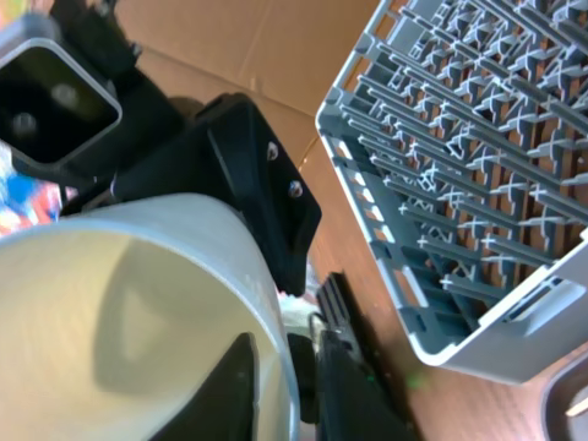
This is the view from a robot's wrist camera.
Question: Which sits closer to the camera, the spot at x=338, y=335 or the spot at x=496, y=393, in this frame?
Answer: The spot at x=496, y=393

Question: How far back from the lens is the spot at x=485, y=300? No need to be exact.
Answer: 40 centimetres

Question: Depth of the spot at x=76, y=80 minus depth of the spot at x=83, y=287? No need to be exact.
Answer: 2 centimetres

Question: Now find how far the spot at x=102, y=130 is from the spot at x=338, y=335. No need to be exact.
Answer: 50 centimetres

Question: Less than 8.3 centimetres from the camera: is that where the spot at x=99, y=151 is? (yes/no)
Answer: No

Question: Depth to the spot at x=102, y=130, please. No need to be exact.
Answer: 15 centimetres

Question: How much is the distance from the spot at x=496, y=393 to the spot at x=485, y=300? No need to be exact.
Answer: 9 centimetres

